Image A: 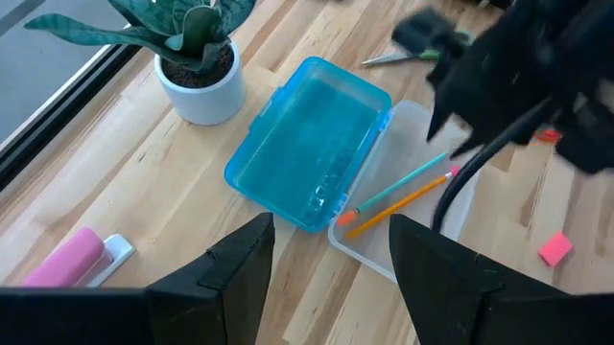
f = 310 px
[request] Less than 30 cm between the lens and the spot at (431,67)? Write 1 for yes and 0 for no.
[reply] 0
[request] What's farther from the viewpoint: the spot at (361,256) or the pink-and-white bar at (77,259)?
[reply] My answer is the spot at (361,256).
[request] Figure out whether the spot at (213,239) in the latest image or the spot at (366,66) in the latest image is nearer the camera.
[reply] The spot at (213,239) in the latest image sits closer.
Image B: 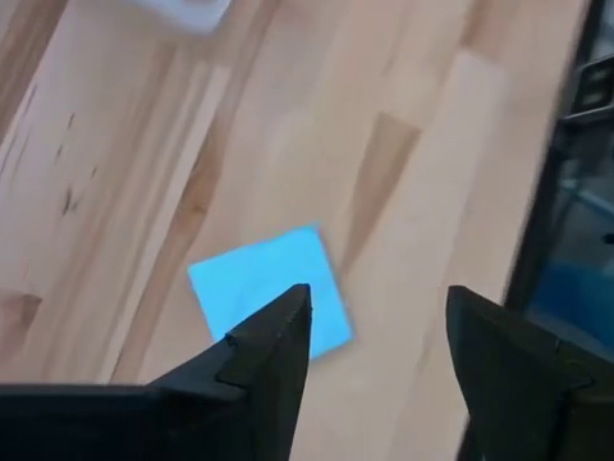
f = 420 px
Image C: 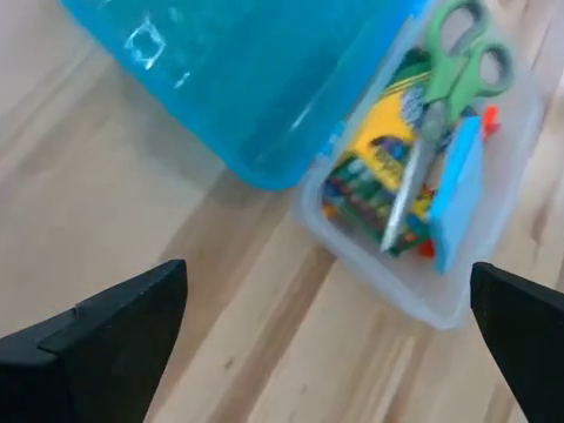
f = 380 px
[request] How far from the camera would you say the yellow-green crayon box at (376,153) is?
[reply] Around 20.7 cm.
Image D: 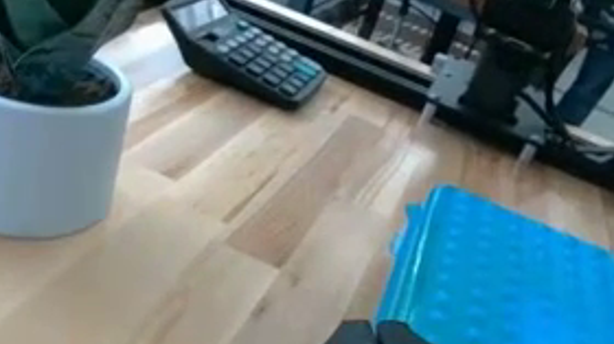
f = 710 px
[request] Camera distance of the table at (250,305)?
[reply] Depth: 37.0 cm.
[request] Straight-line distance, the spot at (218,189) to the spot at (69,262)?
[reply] Roughly 13.0 cm.
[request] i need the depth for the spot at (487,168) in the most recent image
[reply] Roughly 66.0 cm.
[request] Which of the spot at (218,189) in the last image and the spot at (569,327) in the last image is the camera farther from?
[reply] The spot at (218,189) in the last image sits farther back.
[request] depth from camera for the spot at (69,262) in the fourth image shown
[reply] Maybe 35.7 cm.
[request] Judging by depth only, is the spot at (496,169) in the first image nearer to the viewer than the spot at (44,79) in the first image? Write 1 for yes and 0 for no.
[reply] 1
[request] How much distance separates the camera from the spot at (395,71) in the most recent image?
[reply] The depth is 78.9 cm.
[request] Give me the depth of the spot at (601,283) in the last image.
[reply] It's 36.7 cm away.
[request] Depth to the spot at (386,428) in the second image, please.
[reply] It's 26.4 cm away.
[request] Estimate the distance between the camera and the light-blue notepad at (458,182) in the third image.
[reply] Close to 21.3 cm.
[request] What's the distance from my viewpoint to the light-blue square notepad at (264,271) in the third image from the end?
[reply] The light-blue square notepad at (264,271) in the third image from the end sits about 24.7 cm away.
